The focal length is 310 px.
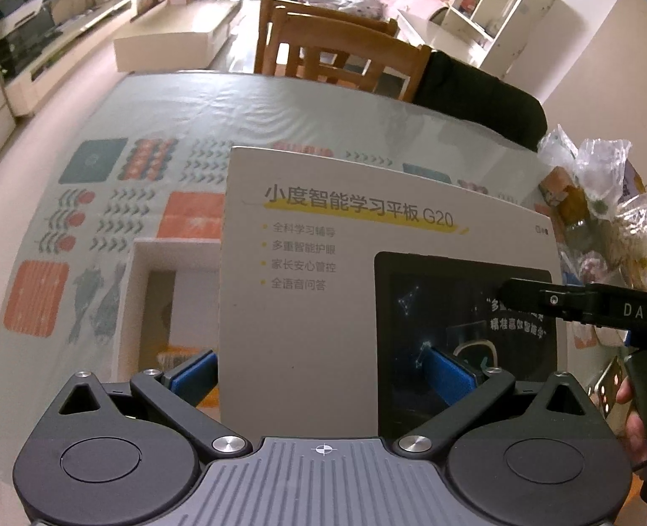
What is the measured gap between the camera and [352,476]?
49 millimetres

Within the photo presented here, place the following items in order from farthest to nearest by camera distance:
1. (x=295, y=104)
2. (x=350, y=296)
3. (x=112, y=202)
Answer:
(x=295, y=104) > (x=112, y=202) > (x=350, y=296)

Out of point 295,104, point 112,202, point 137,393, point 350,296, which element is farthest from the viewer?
point 295,104

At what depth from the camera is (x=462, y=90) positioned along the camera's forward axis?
69.8cm

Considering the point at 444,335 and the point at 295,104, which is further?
the point at 295,104

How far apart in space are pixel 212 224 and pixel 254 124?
0.24 m

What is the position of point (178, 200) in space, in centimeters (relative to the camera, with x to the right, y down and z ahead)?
(-20.8, -9.0, 40.0)

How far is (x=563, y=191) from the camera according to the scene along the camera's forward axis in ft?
1.92

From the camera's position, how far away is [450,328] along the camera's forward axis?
0.14 m

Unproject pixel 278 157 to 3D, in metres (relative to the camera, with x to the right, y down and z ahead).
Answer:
(-0.021, -0.050, 0.139)

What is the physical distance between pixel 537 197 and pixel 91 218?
0.96 metres

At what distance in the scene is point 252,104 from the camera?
0.54 m

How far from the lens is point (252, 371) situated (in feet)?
0.38

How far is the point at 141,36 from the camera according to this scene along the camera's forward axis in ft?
4.46

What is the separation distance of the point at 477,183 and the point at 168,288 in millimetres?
615

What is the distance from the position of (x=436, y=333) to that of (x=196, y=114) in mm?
561

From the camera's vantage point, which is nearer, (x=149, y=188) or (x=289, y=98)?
(x=149, y=188)

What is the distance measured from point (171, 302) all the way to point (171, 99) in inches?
17.68

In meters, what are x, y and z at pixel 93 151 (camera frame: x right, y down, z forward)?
(-0.403, -0.196, 0.402)

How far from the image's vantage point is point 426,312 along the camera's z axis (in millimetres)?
138

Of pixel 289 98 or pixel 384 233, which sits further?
pixel 289 98

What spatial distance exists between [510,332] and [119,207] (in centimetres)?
47.5

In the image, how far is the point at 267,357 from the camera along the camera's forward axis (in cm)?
11.8
